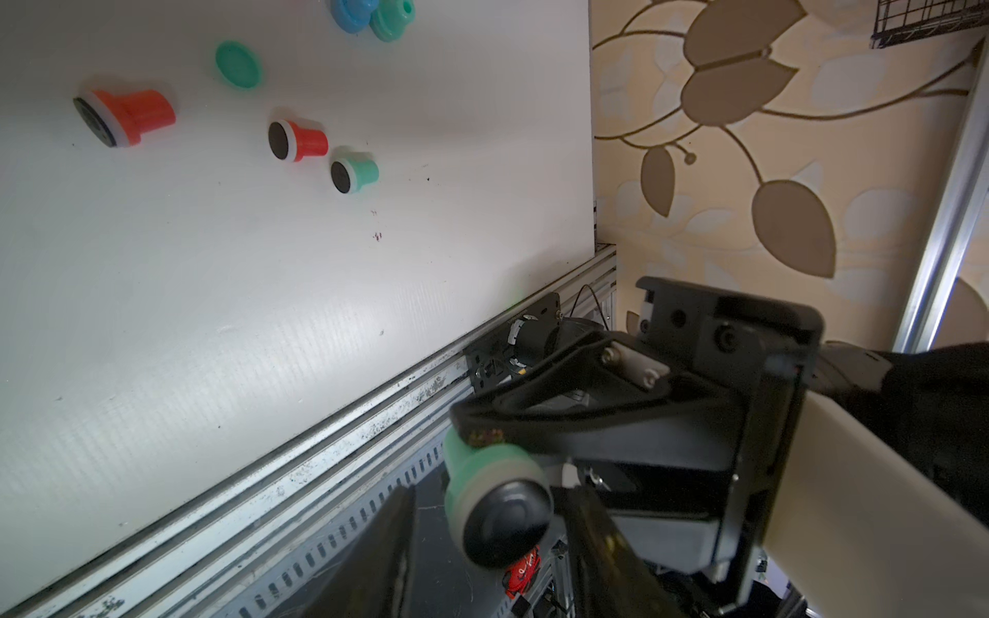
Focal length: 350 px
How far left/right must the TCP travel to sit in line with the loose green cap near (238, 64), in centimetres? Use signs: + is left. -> 17.0
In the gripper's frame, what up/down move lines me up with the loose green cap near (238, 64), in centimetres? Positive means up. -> 12.1
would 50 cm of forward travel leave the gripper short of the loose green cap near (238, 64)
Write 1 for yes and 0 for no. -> 0
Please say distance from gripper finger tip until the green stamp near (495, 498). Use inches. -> 0.4
